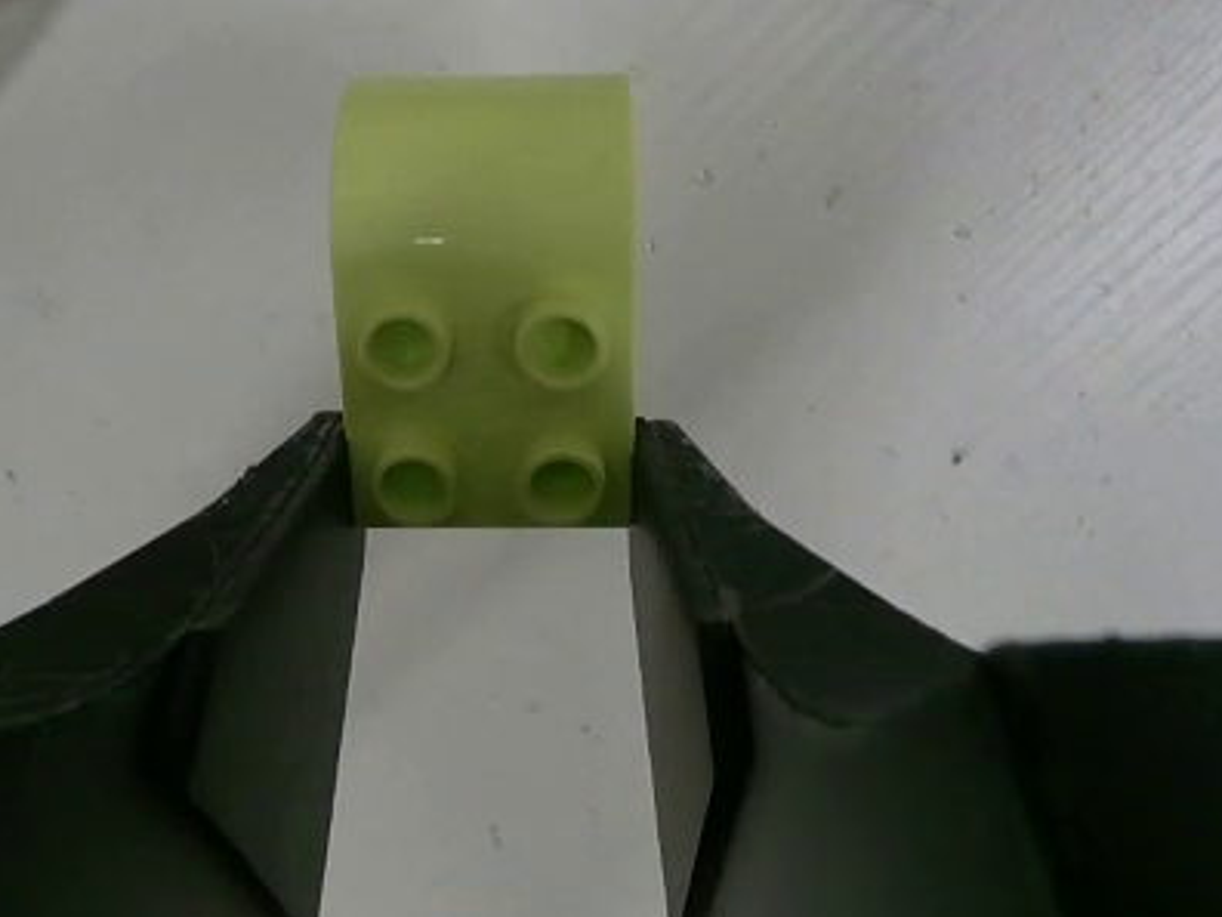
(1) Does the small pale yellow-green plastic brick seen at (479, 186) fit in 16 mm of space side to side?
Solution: nope
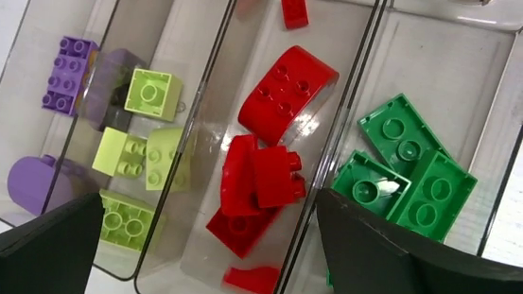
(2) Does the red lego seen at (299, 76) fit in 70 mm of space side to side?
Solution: yep
